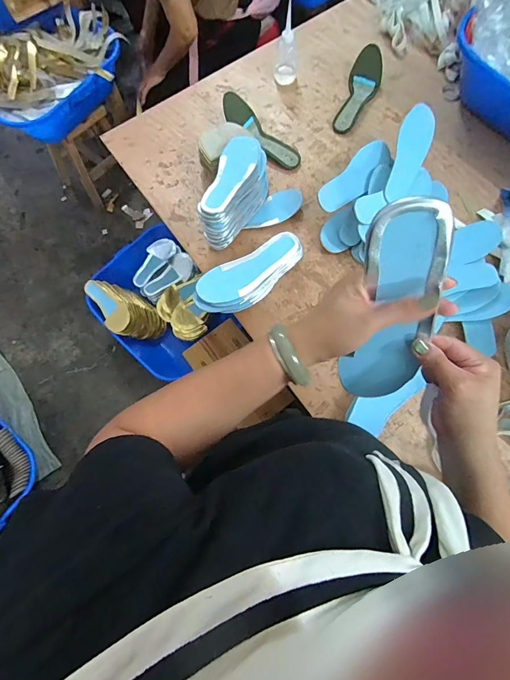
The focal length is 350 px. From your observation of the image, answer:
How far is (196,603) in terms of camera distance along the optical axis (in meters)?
0.141

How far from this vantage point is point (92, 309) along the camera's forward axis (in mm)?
1395

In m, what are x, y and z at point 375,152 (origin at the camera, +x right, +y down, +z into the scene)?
(0.290, -0.453, 0.847)

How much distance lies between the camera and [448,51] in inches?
38.96

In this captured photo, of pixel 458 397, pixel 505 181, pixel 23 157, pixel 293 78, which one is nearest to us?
pixel 458 397

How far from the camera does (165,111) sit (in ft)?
3.272

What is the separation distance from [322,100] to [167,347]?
3.412 feet

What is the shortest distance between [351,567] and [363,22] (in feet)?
4.722

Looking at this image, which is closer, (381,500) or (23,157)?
(381,500)

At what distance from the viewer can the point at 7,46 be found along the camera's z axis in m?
1.246

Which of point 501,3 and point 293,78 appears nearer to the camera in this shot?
point 501,3

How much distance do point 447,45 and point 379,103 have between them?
242 millimetres

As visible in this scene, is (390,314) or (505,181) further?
(505,181)

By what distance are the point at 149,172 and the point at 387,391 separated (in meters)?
0.860

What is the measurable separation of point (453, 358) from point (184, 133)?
94.8 cm

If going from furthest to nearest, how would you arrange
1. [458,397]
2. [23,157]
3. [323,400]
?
[23,157] > [323,400] > [458,397]

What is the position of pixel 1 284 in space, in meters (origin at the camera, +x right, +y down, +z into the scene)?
(-1.191, -0.261, 1.652)

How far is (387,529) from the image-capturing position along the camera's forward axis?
0.217m

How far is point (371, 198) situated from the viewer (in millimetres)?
800

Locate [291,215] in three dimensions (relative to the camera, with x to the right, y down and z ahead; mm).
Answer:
(92, -314, 884)

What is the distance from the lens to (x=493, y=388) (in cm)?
33.5

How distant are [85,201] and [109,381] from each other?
0.917 meters

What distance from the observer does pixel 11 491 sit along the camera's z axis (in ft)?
3.950
